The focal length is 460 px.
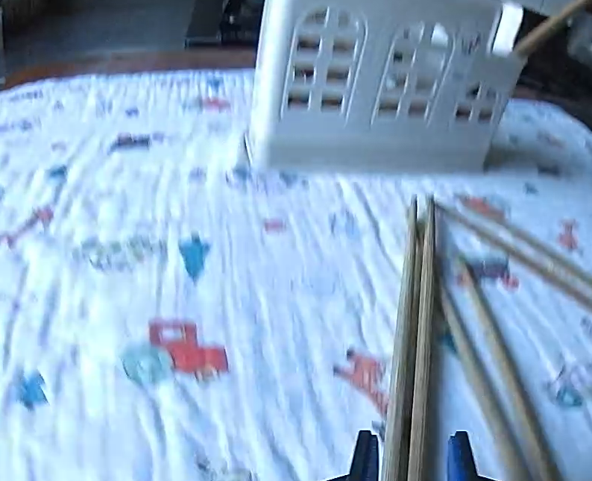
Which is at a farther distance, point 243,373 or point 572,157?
point 572,157

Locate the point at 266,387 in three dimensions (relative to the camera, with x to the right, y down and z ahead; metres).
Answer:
(-0.013, 0.059, 0.181)

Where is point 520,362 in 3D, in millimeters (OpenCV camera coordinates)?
(109, 58, 200)

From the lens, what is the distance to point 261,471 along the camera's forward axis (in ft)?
0.498

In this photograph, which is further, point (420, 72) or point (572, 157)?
point (572, 157)

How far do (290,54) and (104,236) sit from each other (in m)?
0.152

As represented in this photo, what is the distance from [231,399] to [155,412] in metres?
0.032

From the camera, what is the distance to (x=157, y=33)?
0.682m

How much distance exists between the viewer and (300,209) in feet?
0.928

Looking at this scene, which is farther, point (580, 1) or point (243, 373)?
point (580, 1)

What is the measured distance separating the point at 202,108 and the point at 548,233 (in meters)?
0.307

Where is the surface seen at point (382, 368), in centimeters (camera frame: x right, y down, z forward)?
(3.7, 5.6, 19.3)

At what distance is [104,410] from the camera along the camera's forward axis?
166 mm

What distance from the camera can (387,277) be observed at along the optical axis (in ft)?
0.789

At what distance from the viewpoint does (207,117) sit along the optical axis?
38.6 cm

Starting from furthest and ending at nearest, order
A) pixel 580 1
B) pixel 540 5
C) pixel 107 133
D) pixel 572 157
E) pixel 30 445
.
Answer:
pixel 540 5, pixel 572 157, pixel 107 133, pixel 580 1, pixel 30 445

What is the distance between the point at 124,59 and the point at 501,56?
44.6 centimetres

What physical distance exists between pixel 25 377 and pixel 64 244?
3.50 inches

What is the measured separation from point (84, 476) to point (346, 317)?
13.7 centimetres

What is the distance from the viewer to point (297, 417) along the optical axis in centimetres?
17.1

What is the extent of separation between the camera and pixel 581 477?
149 mm

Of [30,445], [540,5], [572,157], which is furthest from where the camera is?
[540,5]

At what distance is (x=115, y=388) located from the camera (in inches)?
6.85
